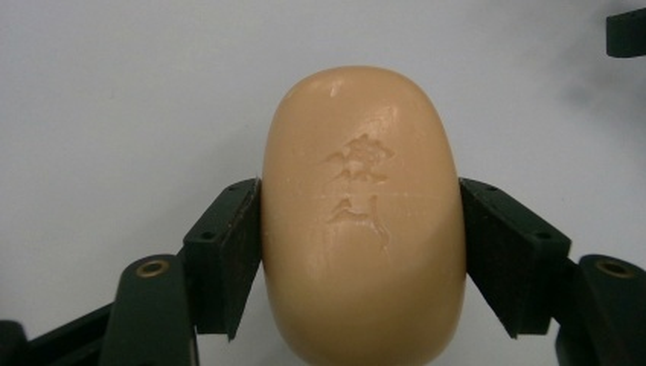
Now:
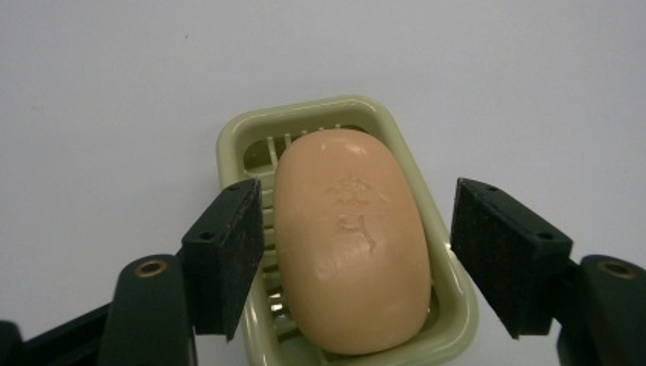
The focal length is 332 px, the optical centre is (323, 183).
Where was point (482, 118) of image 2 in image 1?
[85, 125]
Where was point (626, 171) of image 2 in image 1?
[242, 133]
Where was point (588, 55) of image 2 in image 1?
[225, 18]
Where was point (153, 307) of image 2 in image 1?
on the gripper
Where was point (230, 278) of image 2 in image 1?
on the gripper
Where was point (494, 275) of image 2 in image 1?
on the gripper
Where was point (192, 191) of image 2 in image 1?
out of view
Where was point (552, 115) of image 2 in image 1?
[171, 95]
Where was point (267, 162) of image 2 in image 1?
out of view
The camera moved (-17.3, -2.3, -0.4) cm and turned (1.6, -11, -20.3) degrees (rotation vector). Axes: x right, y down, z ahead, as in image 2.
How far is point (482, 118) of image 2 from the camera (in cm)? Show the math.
In image 1: (85, 125)
Lens distortion: small
With the camera's turn undone = (85, 125) rotated by (-1.6, 11, 20.3) degrees = (199, 80)
Disparity in x = 199 − 482 = -283 px
Pixels from centre = 199 − 323 = -124 px
Depth = (focal length × move right − pixels from centre × move ahead) / disparity = (332 × (-17.3) − (-124) × (-0.4)) / (-283) = (-5743.6 − 49.6) / (-283) = -5793.2 / (-283) = 20.5 cm
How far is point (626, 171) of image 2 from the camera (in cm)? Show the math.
In image 1: (242, 133)
Lens distortion: small
With the camera's turn undone = (242, 133) rotated by (-1.6, 11, 20.3) degrees = (326, 130)
Disparity in x = 326 − 626 = -300 px
Pixels from centre = 326 − 323 = 3 px
Depth = (focal length × move right − pixels from centre × move ahead) / disparity = (332 × (-17.3) − 3 × (-0.4)) / (-300) = (-5743.6 − (-1.2)) / (-300) = -5742.4 / (-300) = 19.1 cm
